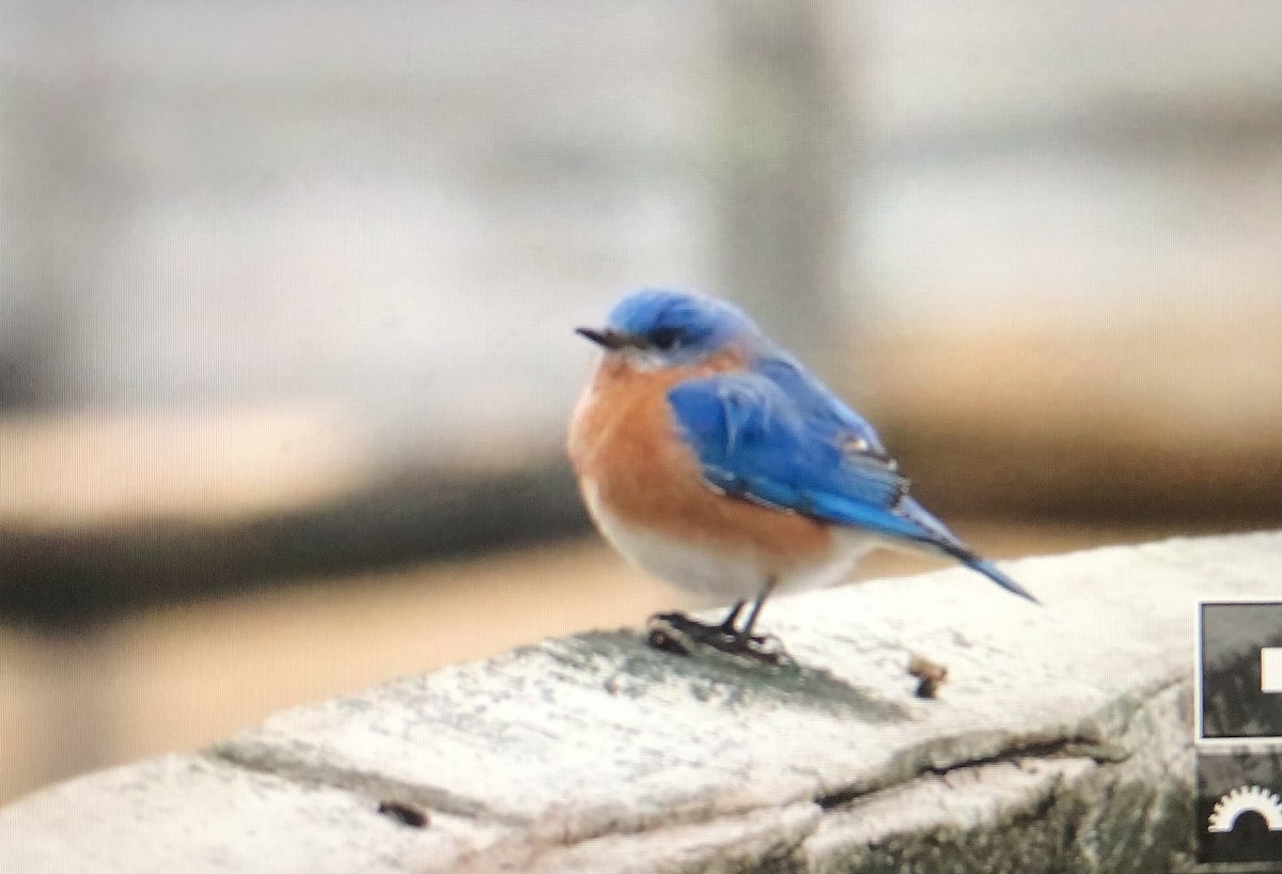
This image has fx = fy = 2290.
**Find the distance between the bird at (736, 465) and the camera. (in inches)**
~24.5 in

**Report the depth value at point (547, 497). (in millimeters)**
~631 mm

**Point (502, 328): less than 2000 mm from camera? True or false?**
true

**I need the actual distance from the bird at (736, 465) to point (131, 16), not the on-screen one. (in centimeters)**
~20.2 cm

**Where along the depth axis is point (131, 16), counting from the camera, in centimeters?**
~61.3 cm

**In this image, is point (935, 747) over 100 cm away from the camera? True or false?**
false

